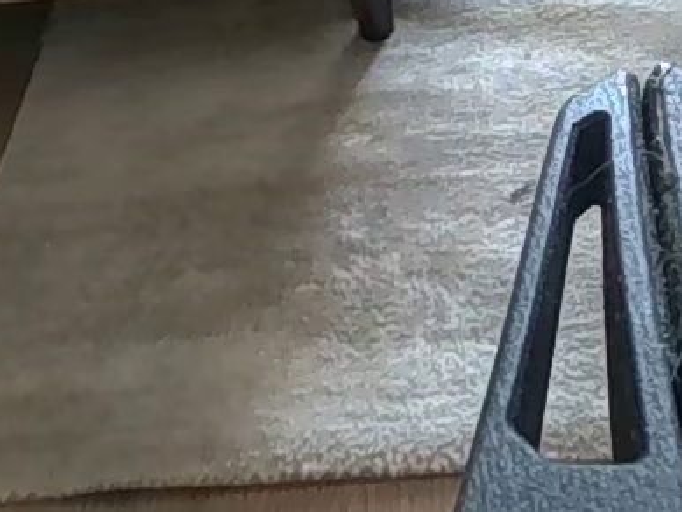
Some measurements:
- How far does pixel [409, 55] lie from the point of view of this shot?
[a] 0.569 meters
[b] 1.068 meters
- b
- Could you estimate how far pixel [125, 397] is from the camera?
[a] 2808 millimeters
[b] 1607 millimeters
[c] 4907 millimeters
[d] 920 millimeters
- d
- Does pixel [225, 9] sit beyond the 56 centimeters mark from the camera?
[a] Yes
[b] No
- a
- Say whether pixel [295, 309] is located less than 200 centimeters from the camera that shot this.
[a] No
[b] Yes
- b
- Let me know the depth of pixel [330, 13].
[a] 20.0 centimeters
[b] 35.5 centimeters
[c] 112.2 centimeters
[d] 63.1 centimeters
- c
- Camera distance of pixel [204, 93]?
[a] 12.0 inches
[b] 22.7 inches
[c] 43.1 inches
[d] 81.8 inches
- c
